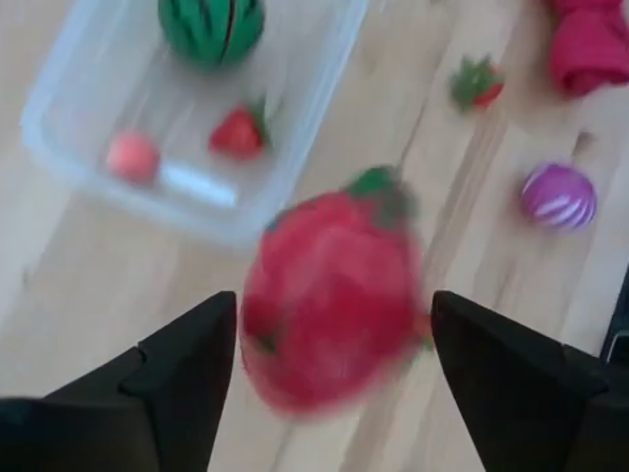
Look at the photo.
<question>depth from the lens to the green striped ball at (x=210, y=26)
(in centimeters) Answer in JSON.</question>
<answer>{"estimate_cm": 23.2}</answer>
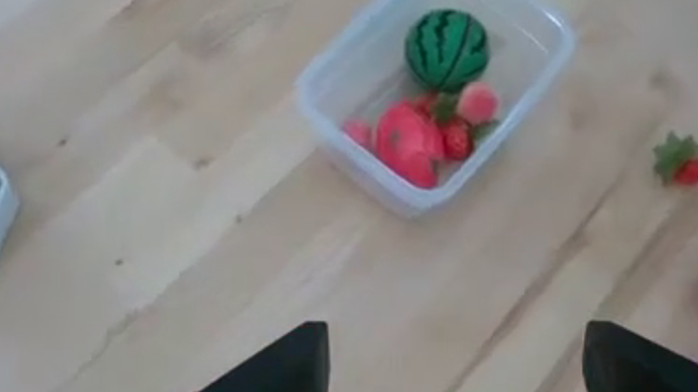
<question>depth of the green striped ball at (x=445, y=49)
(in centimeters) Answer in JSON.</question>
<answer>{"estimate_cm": 42.5}</answer>
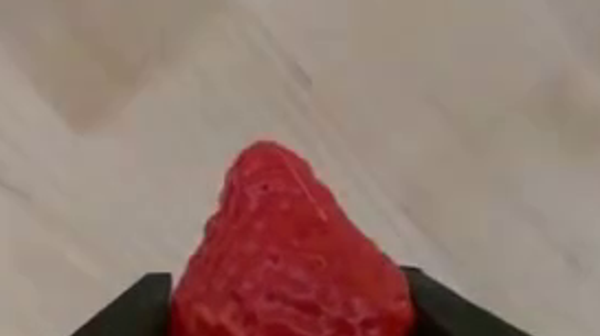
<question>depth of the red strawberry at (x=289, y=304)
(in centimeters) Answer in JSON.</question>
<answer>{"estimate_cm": 8.5}</answer>
